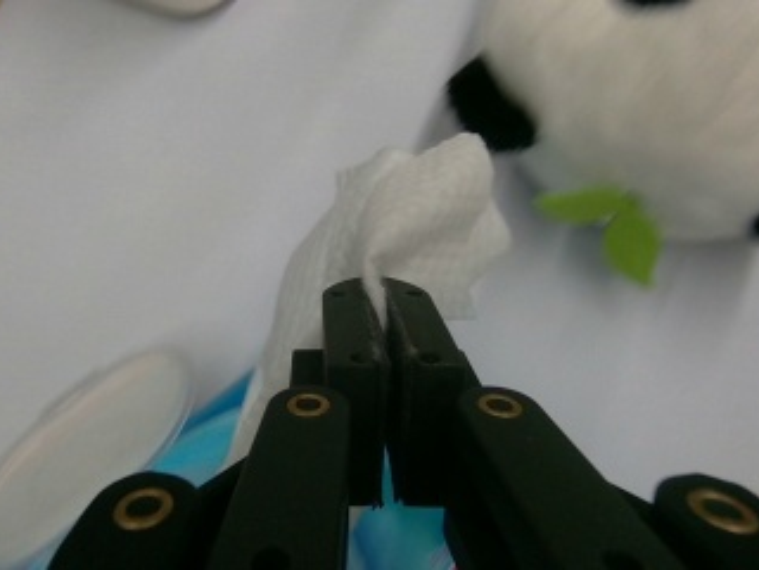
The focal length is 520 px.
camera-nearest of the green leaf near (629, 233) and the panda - The panda
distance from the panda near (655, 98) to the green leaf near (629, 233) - 5.0 centimetres
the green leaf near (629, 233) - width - 2.1 centimetres
